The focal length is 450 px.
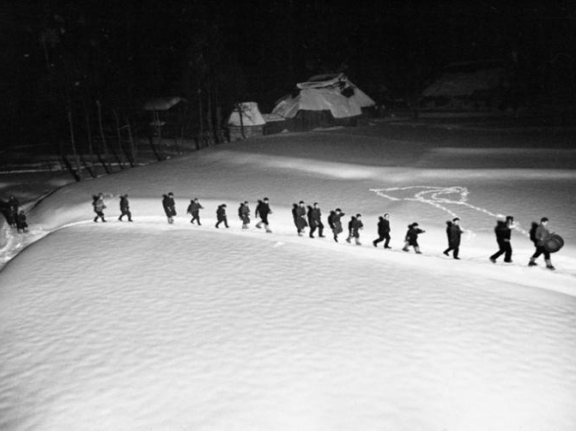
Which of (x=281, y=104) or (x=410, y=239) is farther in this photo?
(x=281, y=104)

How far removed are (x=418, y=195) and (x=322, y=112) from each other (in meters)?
37.1

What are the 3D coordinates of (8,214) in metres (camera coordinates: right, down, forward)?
(-15.27, -0.05, 24.94)

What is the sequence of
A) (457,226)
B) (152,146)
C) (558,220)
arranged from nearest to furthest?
1. (457,226)
2. (558,220)
3. (152,146)

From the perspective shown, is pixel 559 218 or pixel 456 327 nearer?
pixel 456 327

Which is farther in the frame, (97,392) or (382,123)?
(382,123)

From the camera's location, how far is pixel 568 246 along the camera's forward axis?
50.8 ft

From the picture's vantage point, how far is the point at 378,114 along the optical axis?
2858 inches

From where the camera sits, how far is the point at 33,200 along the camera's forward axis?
34.4 m

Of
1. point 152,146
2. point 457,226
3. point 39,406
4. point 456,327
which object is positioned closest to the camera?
point 39,406

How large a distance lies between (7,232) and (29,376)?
59.3ft

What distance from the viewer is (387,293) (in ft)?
41.1

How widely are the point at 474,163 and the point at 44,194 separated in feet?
109

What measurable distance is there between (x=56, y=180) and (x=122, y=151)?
1433 centimetres

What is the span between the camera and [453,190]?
80.7 ft

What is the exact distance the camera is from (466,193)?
23.8m

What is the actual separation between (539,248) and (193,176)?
23.3m

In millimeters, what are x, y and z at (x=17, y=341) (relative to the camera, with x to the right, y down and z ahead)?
(-6600, 3082, 11152)

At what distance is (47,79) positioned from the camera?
47.1 m

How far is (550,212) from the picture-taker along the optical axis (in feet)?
64.8

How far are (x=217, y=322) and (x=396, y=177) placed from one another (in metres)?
20.0

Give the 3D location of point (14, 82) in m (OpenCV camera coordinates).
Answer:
(-42.77, -20.80, 71.38)

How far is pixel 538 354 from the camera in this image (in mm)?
9364
